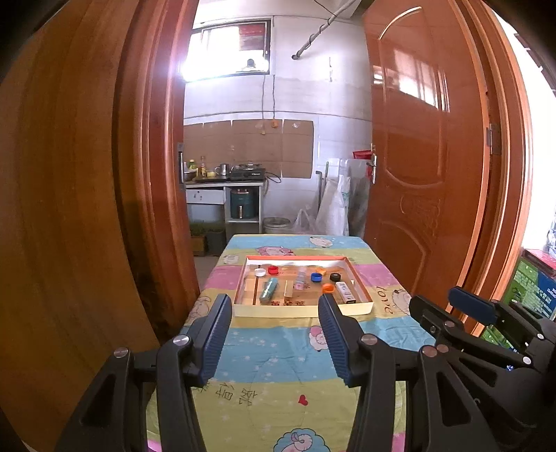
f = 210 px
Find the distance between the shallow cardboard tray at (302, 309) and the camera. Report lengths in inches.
roughly 16.4 in
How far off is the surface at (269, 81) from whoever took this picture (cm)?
roughly 188.1 cm
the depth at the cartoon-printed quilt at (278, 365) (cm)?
roughly 31.3 cm
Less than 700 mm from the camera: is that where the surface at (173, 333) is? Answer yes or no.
yes
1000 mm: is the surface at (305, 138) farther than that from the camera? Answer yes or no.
yes
